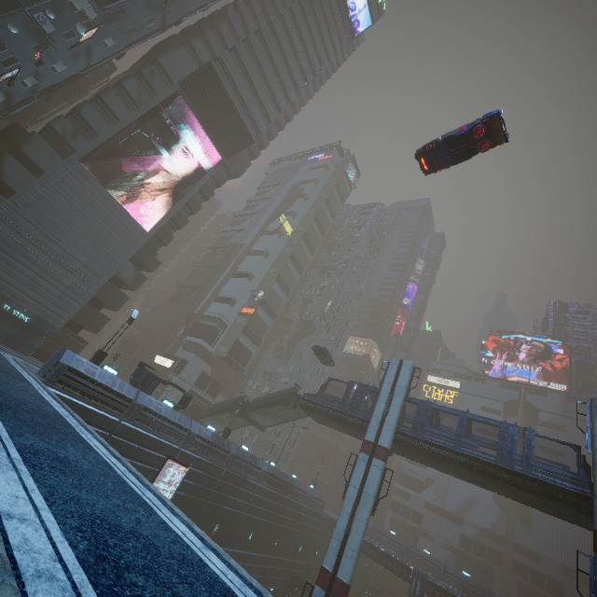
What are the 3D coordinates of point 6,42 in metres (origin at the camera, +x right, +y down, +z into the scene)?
(-23.10, -20.23, 23.58)

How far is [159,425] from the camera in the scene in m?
23.2

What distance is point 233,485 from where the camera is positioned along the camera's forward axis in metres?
29.2

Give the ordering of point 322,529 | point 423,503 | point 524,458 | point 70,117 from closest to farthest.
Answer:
point 524,458 < point 70,117 < point 322,529 < point 423,503

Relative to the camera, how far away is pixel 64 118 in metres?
28.0

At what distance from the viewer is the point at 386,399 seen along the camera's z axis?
26641 mm

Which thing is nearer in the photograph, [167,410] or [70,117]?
[167,410]

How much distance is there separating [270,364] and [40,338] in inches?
1842

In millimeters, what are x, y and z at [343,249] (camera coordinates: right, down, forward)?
(12040, -13033, 79438)

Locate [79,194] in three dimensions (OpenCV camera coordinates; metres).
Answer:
(-19.67, -9.35, 26.84)

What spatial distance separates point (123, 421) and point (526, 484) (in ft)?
91.6

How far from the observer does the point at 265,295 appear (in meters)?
55.0

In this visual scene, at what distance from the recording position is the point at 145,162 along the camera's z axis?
1935 inches

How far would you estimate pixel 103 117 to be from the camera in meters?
30.8

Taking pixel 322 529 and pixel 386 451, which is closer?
pixel 386 451

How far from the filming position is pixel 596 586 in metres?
15.6

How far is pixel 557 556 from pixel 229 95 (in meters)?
99.0

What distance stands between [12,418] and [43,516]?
5.02m

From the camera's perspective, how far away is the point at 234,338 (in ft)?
163

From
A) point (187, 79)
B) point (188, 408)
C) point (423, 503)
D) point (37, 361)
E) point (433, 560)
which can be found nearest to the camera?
point (37, 361)

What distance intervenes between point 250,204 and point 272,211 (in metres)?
13.2

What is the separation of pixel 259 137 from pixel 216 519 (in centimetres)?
5010

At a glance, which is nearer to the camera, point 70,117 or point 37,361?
point 37,361
